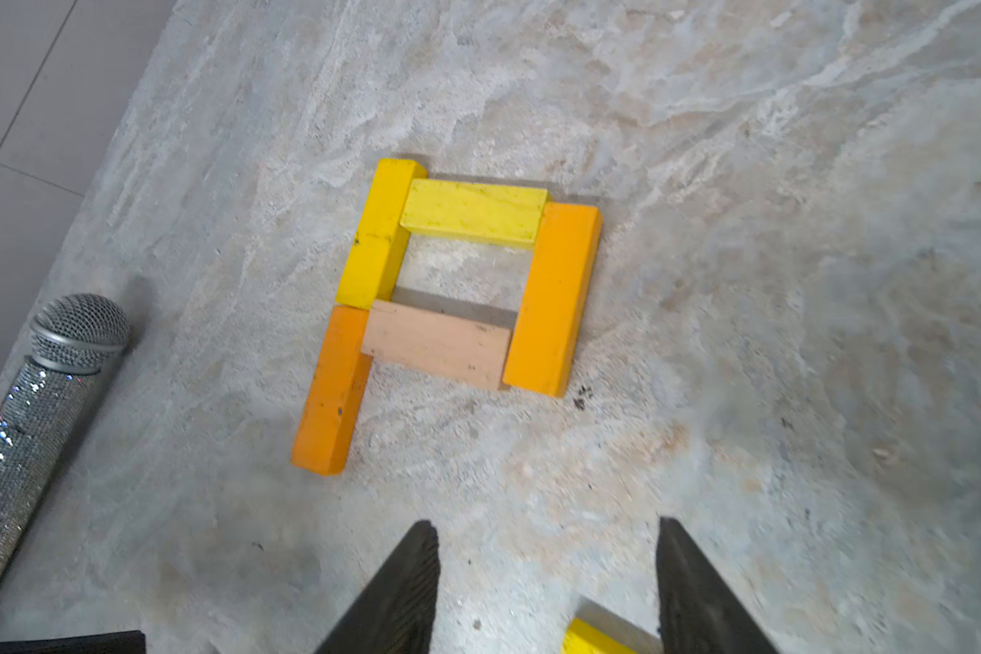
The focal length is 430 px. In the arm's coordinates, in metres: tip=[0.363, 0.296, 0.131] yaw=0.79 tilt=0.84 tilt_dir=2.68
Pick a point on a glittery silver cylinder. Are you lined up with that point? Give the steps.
Glittery silver cylinder: pixel (47, 398)
Going straight down, the gripper lands at: (627, 491)
Offset right in the image ~ -0.407 m
Offset up in the image ~ 0.047 m
Image right, in the arm's axes = (cos(yaw), sin(yaw)) = (cos(0.79), sin(0.79)) = (0.704, 0.710)
Image up, in the arm's axes = (-sin(yaw), cos(yaw)) = (-0.710, 0.704)
Move = offset right * image right + offset up * image up = -0.407 * (0.704, 0.710) + 0.047 * (-0.710, 0.704) = (-0.320, -0.256) m
Goal = tip + move = (0.363, 0.296) + (-0.320, -0.256) = (0.043, 0.040) m
Length of the move = sqrt((-0.320)**2 + (-0.256)**2) = 0.410 m
Lined up (within 0.02 m)? 0.410 >= 0.02, so no
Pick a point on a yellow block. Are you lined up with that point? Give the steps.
Yellow block: pixel (556, 289)
Going straight down, the gripper lands at: (627, 491)
Offset right in the image ~ -0.029 m
Offset up in the image ~ 0.089 m
Image right, in the arm's axes = (cos(yaw), sin(yaw)) = (cos(0.79), sin(0.79)) = (0.704, 0.710)
Image up, in the arm's axes = (-sin(yaw), cos(yaw)) = (-0.710, 0.704)
Move = offset right * image right + offset up * image up = -0.029 * (0.704, 0.710) + 0.089 * (-0.710, 0.704) = (-0.084, 0.042) m
Goal = tip + move = (0.363, 0.296) + (-0.084, 0.042) = (0.279, 0.338) m
Length of the move = sqrt((-0.084)**2 + 0.042**2) = 0.094 m
Lined up (within 0.02 m)? 0.094 >= 0.02, so no
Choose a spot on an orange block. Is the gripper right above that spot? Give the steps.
Orange block: pixel (338, 385)
Going straight down, the gripper lands at: (627, 491)
Offset right in the image ~ -0.163 m
Offset up in the image ~ 0.050 m
Image right, in the arm's axes = (cos(yaw), sin(yaw)) = (cos(0.79), sin(0.79)) = (0.704, 0.710)
Image up, in the arm's axes = (-sin(yaw), cos(yaw)) = (-0.710, 0.704)
Move = offset right * image right + offset up * image up = -0.163 * (0.704, 0.710) + 0.050 * (-0.710, 0.704) = (-0.150, -0.081) m
Goal = tip + move = (0.363, 0.296) + (-0.150, -0.081) = (0.213, 0.215) m
Length of the move = sqrt((-0.150)**2 + (-0.081)**2) = 0.170 m
Lined up (within 0.02 m)? 0.170 >= 0.02, so no
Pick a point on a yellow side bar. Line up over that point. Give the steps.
Yellow side bar: pixel (376, 254)
Going straight down, the gripper lands at: (627, 491)
Offset right in the image ~ -0.143 m
Offset up in the image ~ 0.122 m
Image right, in the arm's axes = (cos(yaw), sin(yaw)) = (cos(0.79), sin(0.79)) = (0.704, 0.710)
Image up, in the arm's axes = (-sin(yaw), cos(yaw)) = (-0.710, 0.704)
Move = offset right * image right + offset up * image up = -0.143 * (0.704, 0.710) + 0.122 * (-0.710, 0.704) = (-0.187, -0.016) m
Goal = tip + move = (0.363, 0.296) + (-0.187, -0.016) = (0.176, 0.280) m
Length of the move = sqrt((-0.187)**2 + (-0.016)**2) = 0.188 m
Lined up before the move (within 0.02 m)? 0.188 >= 0.02, so no
